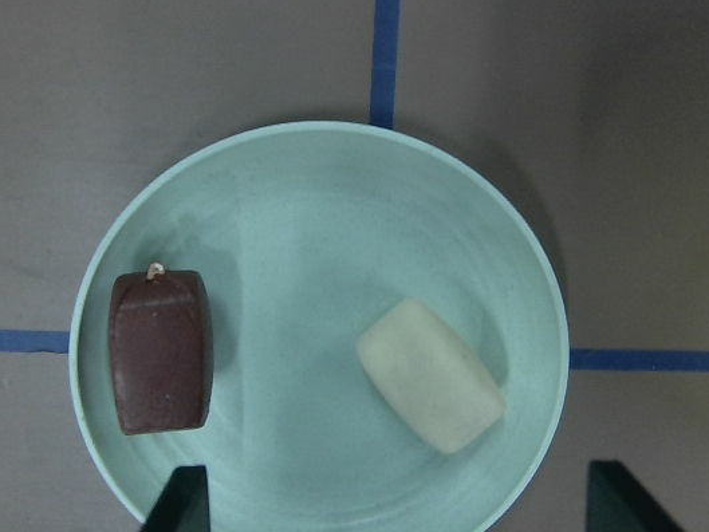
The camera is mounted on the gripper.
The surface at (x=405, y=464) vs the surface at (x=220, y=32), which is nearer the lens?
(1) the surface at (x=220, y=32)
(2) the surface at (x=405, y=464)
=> 1
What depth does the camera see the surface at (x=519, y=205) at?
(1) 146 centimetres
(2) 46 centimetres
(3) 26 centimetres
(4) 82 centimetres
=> 3
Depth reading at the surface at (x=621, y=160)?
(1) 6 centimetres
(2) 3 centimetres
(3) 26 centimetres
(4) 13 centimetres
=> 3
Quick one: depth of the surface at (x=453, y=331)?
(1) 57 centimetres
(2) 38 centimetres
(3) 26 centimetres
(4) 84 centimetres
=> 3
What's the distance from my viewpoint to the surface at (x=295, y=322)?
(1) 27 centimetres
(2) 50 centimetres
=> 1
